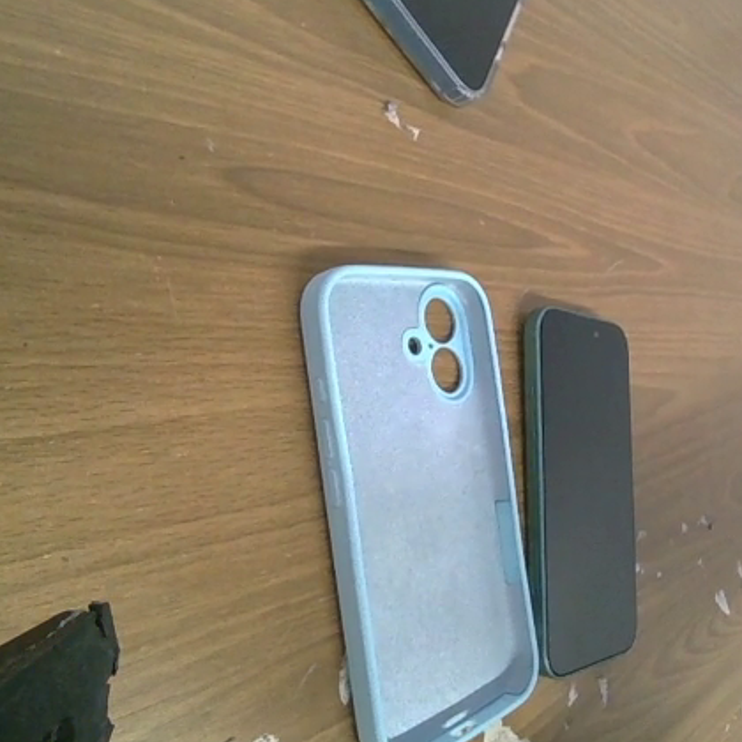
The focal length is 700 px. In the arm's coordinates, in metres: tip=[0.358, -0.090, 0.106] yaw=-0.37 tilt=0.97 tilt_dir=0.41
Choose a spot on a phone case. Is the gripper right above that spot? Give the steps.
Phone case: pixel (417, 465)
Where the gripper would land: (140, 600)
Gap right in the picture: about 0.087 m
Gap up in the picture: about 0.036 m
Picture right, in the arm's axes = (cos(yaw), sin(yaw)) = (cos(-0.37), sin(-0.37)) = (0.932, -0.362)
Picture up, in the arm's axes = (-sin(yaw), cos(yaw)) = (0.362, 0.932)
Move = gap right * picture right + gap up * picture up = 0.087 * (0.932, -0.362) + 0.036 * (0.362, 0.932) = (0.094, 0.002) m
New position = tip + move = (0.358, -0.090) + (0.094, 0.002) = (0.452, -0.088) m
Length of the move = sqrt(0.094^2 + 0.002^2) = 0.094 m
Lined up (within 0.02 m)? 0.094 >= 0.02, so no
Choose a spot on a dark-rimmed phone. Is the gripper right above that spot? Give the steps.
Dark-rimmed phone: pixel (578, 377)
Where the gripper would land: (140, 600)
Gap right in the picture: about 0.176 m
Gap up in the picture: about 0.077 m
Picture right, in the arm's axes = (cos(yaw), sin(yaw)) = (cos(-0.37), sin(-0.37)) = (0.932, -0.362)
Picture up, in the arm's axes = (-sin(yaw), cos(yaw)) = (0.362, 0.932)
Move = gap right * picture right + gap up * picture up = 0.176 * (0.932, -0.362) + 0.077 * (0.362, 0.932) = (0.192, 0.008) m
New position = tip + move = (0.358, -0.090) + (0.192, 0.008) = (0.550, -0.082) m
Length of the move = sqrt(0.192^2 + 0.008^2) = 0.192 m
Lined up (within 0.02 m)? 0.192 >= 0.02, so no
